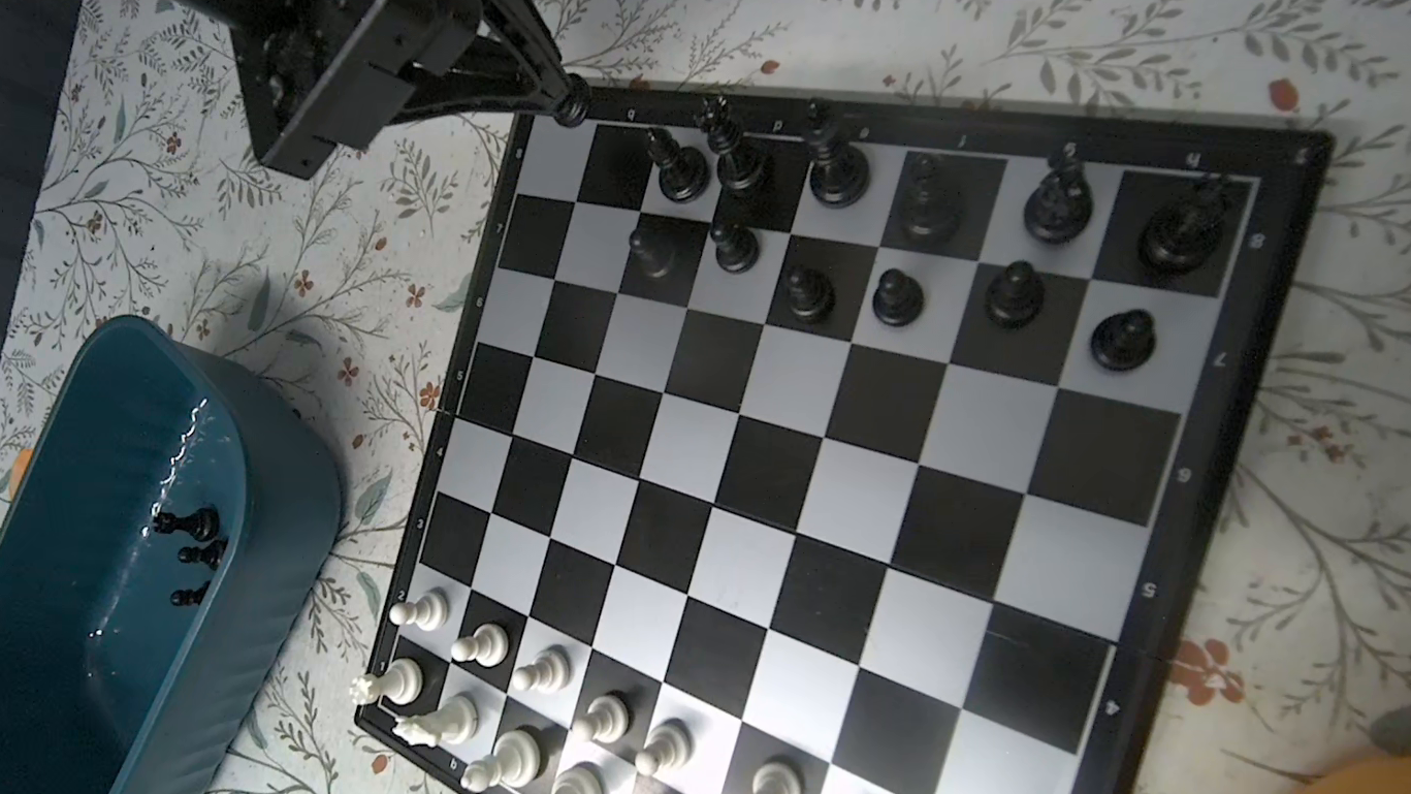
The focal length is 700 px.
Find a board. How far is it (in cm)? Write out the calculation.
Location: (848, 535)
Opposite edges: (442, 404), (1177, 632)
Size in pixels = √((1177 − 442)² + (632 − 404)²) = 770 px
Physical size ≈ 27.6 cm
Distance = focal length × physical size / size in pixels = 700 × 27.6 / 770 = 25.1 cm
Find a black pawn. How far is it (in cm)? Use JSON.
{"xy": [1123, 338], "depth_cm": 18.9}
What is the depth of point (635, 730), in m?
0.260
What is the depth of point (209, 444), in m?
0.404
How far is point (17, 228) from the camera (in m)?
0.554
